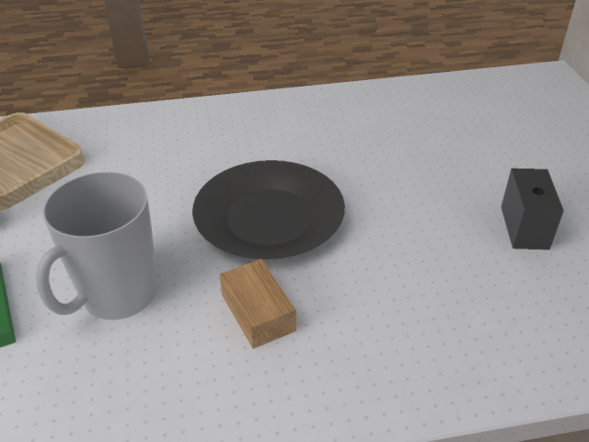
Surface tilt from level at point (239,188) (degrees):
26°
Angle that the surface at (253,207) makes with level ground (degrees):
0°
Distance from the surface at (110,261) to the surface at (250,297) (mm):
122 millimeters
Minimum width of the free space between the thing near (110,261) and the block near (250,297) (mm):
59 millimeters
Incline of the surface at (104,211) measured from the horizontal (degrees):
86°
